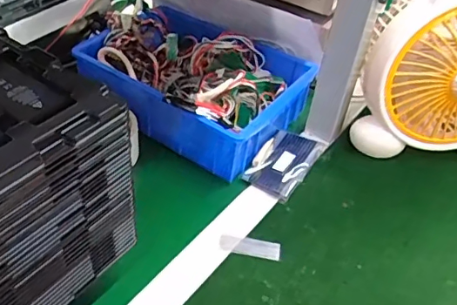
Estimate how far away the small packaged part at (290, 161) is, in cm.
65.3
